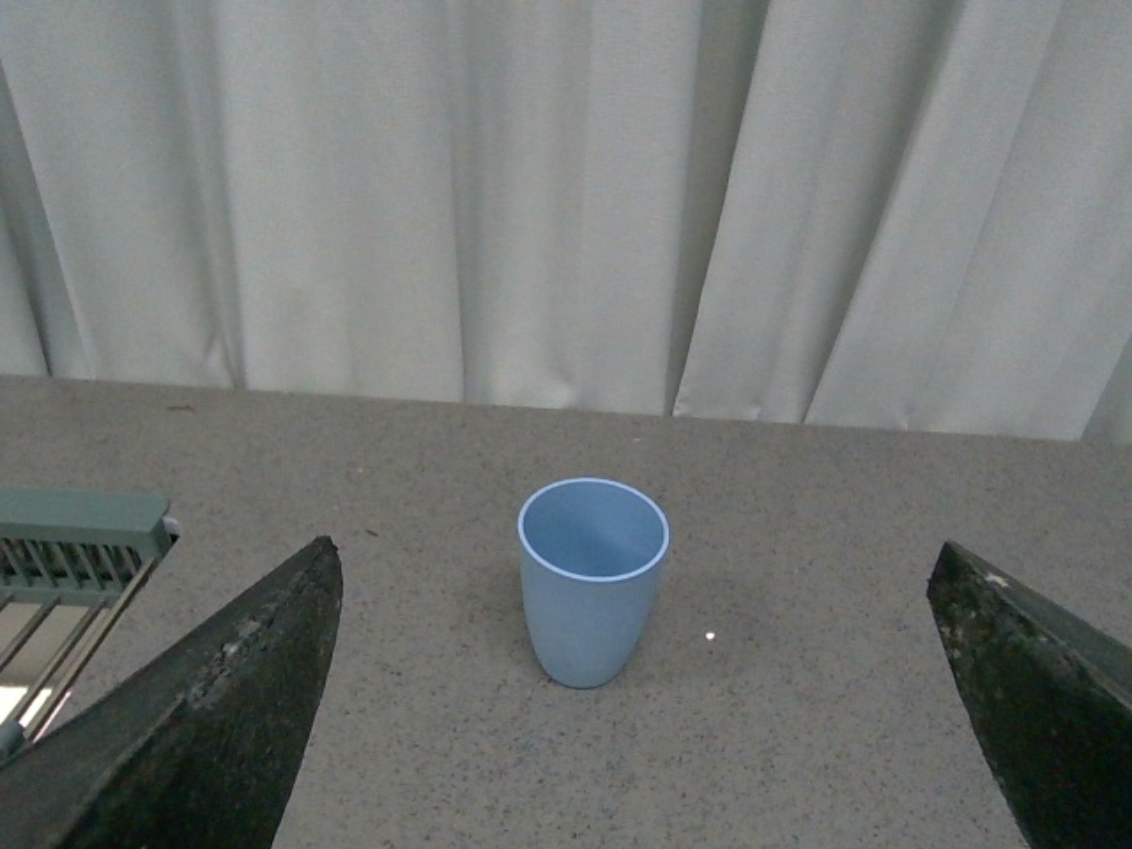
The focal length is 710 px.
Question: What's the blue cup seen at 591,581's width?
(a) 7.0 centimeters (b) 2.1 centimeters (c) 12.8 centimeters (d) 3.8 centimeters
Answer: a

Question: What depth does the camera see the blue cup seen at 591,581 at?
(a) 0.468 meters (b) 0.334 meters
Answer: b

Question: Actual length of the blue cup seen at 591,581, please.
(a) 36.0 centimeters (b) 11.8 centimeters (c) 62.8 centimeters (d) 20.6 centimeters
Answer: b

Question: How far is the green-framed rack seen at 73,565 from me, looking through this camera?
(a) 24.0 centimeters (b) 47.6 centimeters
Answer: b

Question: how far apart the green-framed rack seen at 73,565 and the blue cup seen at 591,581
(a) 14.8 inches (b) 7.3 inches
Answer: a

